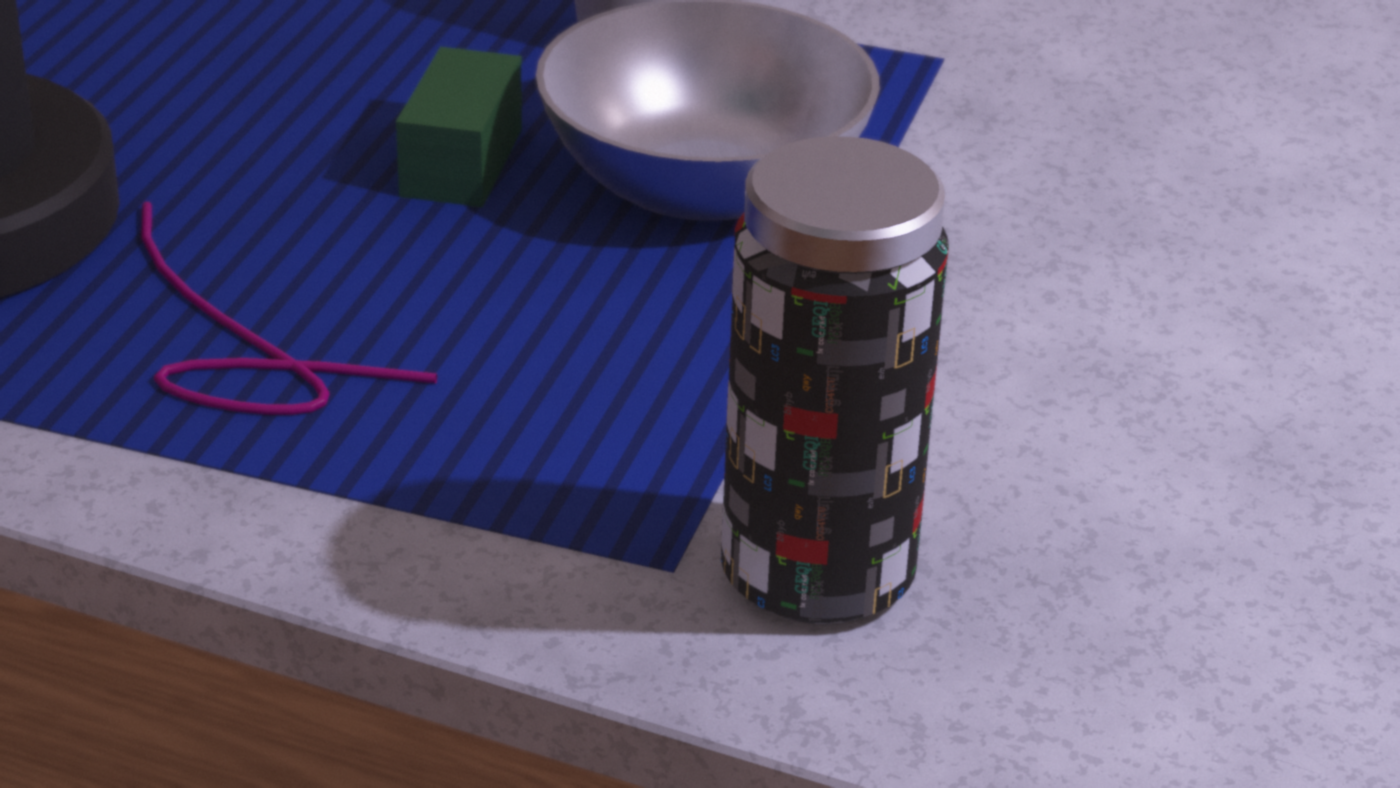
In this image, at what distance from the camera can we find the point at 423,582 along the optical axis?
0.87m

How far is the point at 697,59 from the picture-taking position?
3.685ft

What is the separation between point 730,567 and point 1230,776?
0.577 feet

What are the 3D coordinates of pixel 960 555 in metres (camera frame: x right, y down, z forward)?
(0.090, 0.056, 0.891)

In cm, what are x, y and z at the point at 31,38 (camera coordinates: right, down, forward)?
(-30.4, -16.2, 117.9)

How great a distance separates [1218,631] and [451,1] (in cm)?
53.2

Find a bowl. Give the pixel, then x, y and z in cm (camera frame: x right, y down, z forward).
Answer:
[699,97], at (0.0, -12.8, 112.2)

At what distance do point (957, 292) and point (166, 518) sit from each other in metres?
0.33

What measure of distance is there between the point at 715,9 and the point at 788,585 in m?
0.36

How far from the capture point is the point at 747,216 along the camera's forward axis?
79.2cm

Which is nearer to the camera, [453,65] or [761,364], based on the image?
[761,364]

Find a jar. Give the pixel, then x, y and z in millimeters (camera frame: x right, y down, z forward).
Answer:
[832,376], at (41, -5, 795)

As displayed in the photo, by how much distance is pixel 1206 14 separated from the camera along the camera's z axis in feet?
4.06

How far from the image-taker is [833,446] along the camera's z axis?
810mm

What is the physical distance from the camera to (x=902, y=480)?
32.64 inches

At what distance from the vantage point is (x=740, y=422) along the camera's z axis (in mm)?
826

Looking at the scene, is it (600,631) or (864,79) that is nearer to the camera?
(600,631)

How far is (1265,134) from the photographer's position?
3.747 ft

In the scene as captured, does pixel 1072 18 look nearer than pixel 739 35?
No
